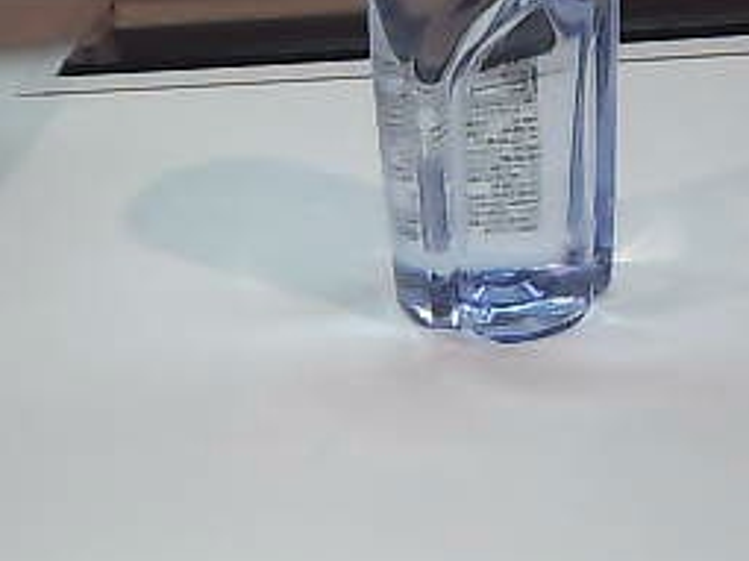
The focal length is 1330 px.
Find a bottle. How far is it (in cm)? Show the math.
Location: (497, 27)
Endpoints: (368, 23), (618, 23)
Apparent span = 618 − 368 = 250 px
Real span ≈ 6.1 cm
Distance = focal length × real span ÷ apparent span = 1330 × 6.1 ÷ 250 = 32.5 cm
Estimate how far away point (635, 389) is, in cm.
34.0
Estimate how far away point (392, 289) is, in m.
0.39
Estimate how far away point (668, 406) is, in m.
0.33
